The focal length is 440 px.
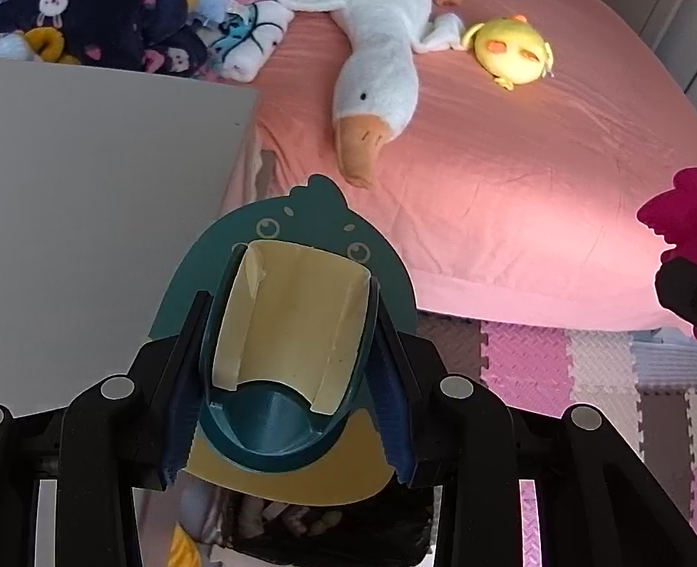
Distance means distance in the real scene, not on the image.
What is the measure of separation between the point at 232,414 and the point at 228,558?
0.843m

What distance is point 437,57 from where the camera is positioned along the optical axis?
2.847 ft

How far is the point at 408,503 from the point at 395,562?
12.3 centimetres

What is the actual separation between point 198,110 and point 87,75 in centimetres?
9.9

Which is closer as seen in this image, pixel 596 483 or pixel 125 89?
pixel 596 483

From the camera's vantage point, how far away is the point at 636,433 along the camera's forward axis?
1.051 metres

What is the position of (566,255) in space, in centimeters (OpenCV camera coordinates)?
(46.5, -4.1, 85.4)

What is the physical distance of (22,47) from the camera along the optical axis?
0.291m

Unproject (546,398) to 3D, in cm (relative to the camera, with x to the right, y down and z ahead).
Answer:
(52.0, 31.5, 105.0)

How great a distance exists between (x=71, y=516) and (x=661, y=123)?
4.943 ft

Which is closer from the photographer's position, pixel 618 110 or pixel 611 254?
pixel 611 254

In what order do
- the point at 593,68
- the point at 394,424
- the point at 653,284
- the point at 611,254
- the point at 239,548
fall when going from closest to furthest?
the point at 394,424 < the point at 239,548 < the point at 611,254 < the point at 653,284 < the point at 593,68

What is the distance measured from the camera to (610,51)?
1.221 metres

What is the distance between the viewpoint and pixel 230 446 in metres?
0.111

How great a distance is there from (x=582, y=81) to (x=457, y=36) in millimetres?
429

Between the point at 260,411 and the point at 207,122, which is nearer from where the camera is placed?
the point at 260,411

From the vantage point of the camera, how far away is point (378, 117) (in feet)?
2.054

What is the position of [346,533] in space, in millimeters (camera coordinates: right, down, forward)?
(12, 477, 739)

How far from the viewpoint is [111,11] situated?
1.181ft

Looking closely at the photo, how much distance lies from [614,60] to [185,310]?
1.622 meters

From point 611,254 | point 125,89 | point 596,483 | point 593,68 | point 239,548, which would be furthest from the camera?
point 593,68

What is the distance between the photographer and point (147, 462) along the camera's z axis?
65mm

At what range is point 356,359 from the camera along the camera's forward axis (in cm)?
9.1
